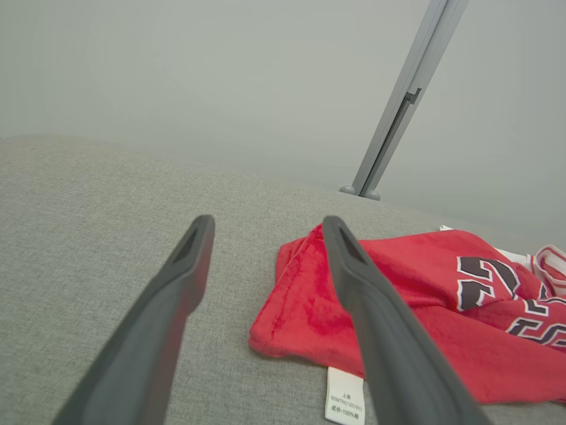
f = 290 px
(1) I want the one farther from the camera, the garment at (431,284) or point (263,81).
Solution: Point (263,81) is further away.
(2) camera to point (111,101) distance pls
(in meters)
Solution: About 0.656 meters from the camera.
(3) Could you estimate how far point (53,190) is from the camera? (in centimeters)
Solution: I'd estimate 28.8 centimeters.
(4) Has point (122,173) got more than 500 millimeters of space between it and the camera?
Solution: No
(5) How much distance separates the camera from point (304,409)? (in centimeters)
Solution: Depth: 17.8 centimeters.
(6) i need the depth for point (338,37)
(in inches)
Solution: Maybe 22.0 inches.
